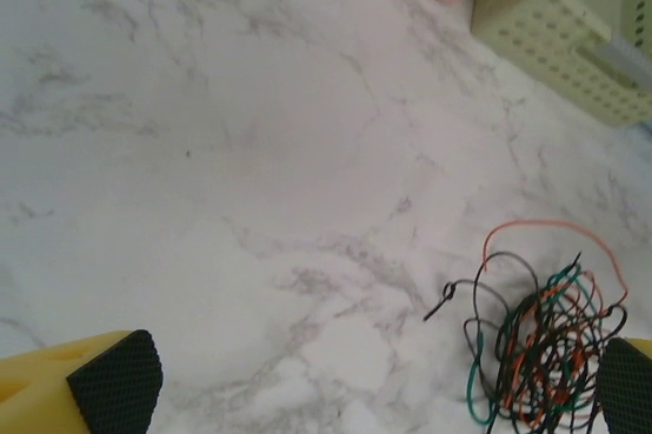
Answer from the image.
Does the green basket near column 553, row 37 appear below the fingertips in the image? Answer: no
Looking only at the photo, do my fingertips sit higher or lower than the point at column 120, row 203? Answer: lower
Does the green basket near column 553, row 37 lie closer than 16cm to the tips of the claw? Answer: no
